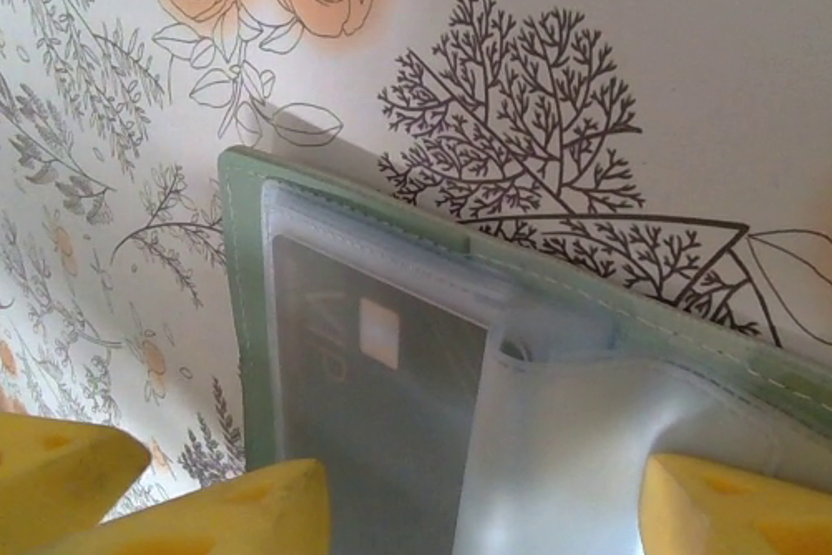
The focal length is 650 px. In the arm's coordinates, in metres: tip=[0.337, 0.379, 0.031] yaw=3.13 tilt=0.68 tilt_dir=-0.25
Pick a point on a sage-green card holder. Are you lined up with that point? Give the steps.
Sage-green card holder: at (485, 392)
Spot straight below the gripper: (547, 437)
Error right in the image ≈ -0.011 m
Error up in the image ≈ 0.004 m
Image right, in the arm's axes = (cos(yaw), sin(yaw)) = (cos(3.13), sin(3.13)) = (-1.000, 0.012)
Image up, in the arm's axes = (-sin(yaw), cos(yaw)) = (-0.012, -1.000)
Move = error right × image right + error up × image up = -0.011 × (-1.000, 0.012) + 0.004 × (-0.012, -1.000) = (0.011, -0.004) m
New position = tip + move = (0.337, 0.379) + (0.011, -0.004) = (0.348, 0.375) m
Distance to move = √(0.011² + (-0.004)²) = 0.012 m
Lined up (within 0.02 m)? 0.012 < 0.02, so yes
